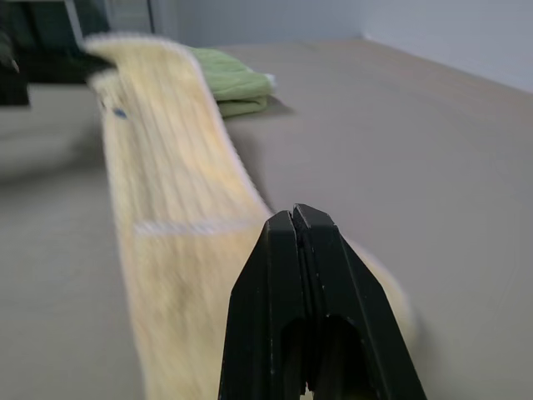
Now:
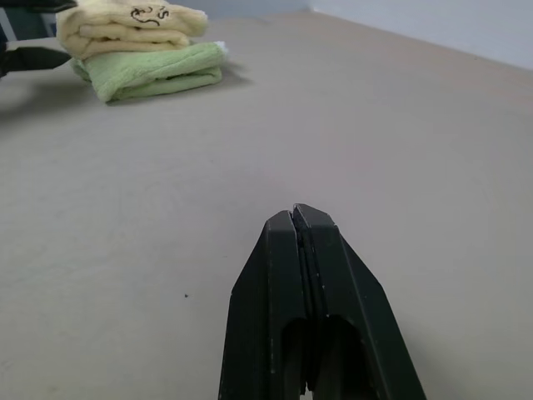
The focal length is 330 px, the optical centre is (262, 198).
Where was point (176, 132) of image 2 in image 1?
hidden
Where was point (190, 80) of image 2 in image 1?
[235, 106]
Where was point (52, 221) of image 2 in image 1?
[91, 241]
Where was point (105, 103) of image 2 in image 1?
hidden
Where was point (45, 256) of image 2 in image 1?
[80, 277]
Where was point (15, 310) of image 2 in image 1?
[47, 331]
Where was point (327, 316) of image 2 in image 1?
on the gripper
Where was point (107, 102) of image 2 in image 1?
hidden
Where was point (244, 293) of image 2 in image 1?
on the gripper
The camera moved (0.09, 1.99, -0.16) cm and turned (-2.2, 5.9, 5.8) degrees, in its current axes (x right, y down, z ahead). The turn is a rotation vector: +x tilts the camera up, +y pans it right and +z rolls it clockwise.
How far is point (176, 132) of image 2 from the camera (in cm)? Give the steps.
Same point in image 1: hidden, so can't triangulate
Depth ≈ 31.7 cm
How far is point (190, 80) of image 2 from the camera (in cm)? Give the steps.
Same point in image 1: (235, 106)
Lens distortion: small
Corrected for the turn = (235, 106) rotated by (2.2, -5.9, -5.8) degrees = (190, 96)
Shift in y = 96 − 80 = 16 px
Pixels from centre = 96 − 198 = -102 px
Depth = (focal length × move down − pixels from centre × move ahead) / shift = (330 × 1.99 − (-102) × (-0.16)) / 16 = (656.7 − 16.32) / 16 = 640.38 / 16 = 40.0 cm
